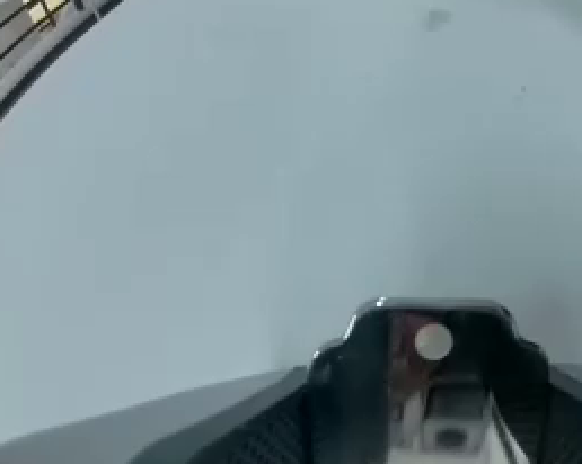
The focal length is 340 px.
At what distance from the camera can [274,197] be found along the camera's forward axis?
0.179 metres

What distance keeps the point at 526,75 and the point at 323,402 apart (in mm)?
249

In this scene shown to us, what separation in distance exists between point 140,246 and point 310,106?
0.127 metres

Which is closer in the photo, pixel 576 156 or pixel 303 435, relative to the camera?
pixel 303 435

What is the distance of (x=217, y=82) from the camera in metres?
0.249

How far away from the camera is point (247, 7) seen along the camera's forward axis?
32.1 centimetres

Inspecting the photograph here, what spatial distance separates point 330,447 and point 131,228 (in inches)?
6.01

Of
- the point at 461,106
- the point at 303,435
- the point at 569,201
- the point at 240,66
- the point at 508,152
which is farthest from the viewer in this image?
the point at 240,66

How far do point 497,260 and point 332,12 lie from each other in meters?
0.275

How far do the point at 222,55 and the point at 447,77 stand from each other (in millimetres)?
184

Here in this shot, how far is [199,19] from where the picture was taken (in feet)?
1.075

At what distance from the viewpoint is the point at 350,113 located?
0.201 meters

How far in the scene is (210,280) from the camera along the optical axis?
0.533 feet

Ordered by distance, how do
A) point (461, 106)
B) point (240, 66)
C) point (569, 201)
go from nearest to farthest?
point (569, 201)
point (461, 106)
point (240, 66)

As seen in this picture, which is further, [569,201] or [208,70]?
[208,70]

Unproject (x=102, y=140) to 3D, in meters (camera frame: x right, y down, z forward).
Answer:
(-0.137, -0.061, 0.243)

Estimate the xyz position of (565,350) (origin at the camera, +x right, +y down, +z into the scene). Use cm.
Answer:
(10.5, 5.2, 10.3)

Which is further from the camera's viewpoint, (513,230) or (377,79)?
(377,79)

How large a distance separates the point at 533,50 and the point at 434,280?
0.751 ft

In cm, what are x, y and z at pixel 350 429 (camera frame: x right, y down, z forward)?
(1.3, 5.2, 8.3)

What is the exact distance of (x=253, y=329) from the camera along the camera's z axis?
145 mm

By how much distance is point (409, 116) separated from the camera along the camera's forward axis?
0.190 meters

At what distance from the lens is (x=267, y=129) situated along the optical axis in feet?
0.683
